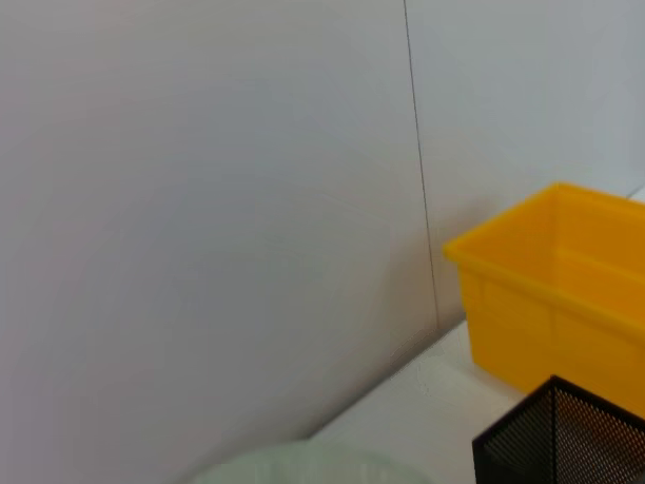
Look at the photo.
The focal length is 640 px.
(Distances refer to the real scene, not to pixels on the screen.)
distance between point (582, 127) and point (456, 140): 187 mm
distance camera to point (135, 256): 389 mm
farther object (point (582, 127) | point (246, 398)): point (582, 127)
line length point (489, 449) to point (246, 398): 195 mm
depth of point (456, 140): 544 mm
